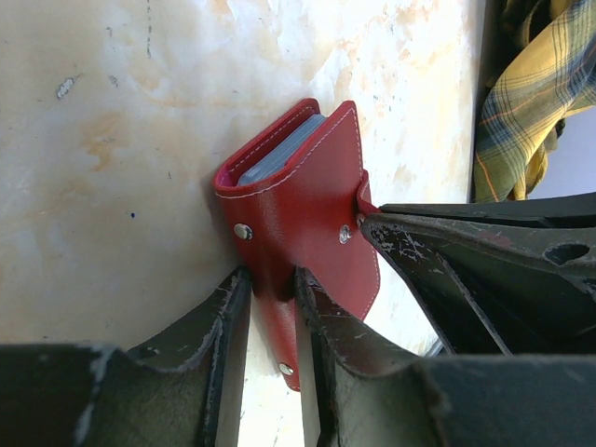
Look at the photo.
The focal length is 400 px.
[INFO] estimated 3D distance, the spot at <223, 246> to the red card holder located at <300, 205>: 31 millimetres
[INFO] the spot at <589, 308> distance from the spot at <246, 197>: 98 millimetres
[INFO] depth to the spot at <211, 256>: 139 millimetres
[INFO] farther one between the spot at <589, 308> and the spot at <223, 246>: the spot at <223, 246>
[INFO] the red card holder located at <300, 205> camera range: 142 millimetres
